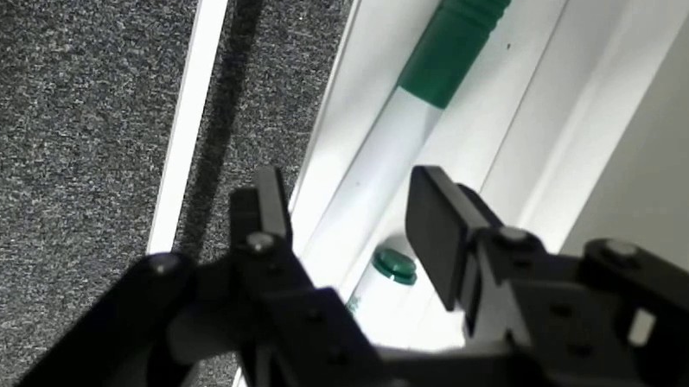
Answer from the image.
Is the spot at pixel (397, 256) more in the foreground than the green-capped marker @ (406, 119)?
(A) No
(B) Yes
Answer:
A
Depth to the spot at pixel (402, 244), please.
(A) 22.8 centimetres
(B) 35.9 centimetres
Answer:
A
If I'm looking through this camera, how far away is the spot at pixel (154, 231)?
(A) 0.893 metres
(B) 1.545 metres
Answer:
A
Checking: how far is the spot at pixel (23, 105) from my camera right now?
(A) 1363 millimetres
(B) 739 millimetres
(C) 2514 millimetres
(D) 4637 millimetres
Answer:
B
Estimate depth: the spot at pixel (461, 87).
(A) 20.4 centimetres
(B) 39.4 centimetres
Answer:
A
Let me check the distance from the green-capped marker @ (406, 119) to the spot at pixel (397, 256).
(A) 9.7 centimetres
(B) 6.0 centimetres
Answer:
B
